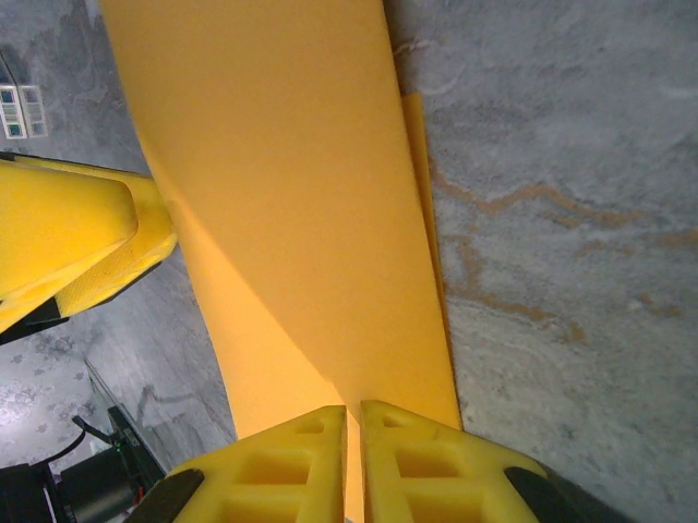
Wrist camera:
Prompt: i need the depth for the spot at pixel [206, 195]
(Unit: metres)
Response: about 0.121m

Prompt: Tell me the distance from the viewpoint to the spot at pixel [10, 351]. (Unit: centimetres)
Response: about 60.3cm

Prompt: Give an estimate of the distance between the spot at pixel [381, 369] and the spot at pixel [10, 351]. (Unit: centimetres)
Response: about 72.2cm

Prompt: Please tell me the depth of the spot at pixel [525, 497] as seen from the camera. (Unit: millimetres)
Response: about 56mm

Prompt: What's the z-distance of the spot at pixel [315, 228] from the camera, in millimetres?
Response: about 88mm

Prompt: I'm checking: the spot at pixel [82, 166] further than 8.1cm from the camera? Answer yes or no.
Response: yes

